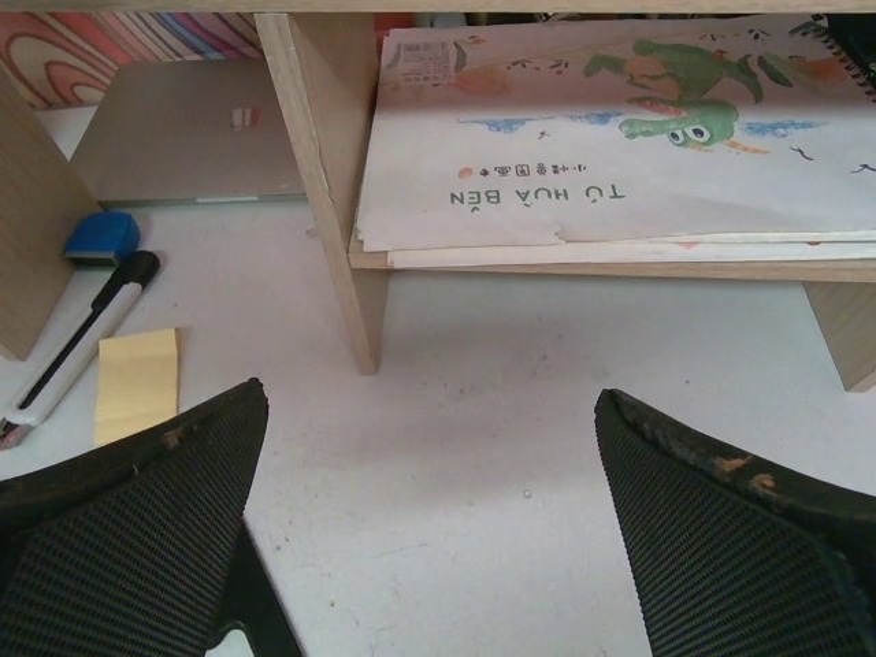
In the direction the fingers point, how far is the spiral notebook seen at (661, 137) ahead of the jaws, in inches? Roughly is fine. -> approx. 7 in
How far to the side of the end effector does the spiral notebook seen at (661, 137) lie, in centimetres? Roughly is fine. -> right by 12 cm
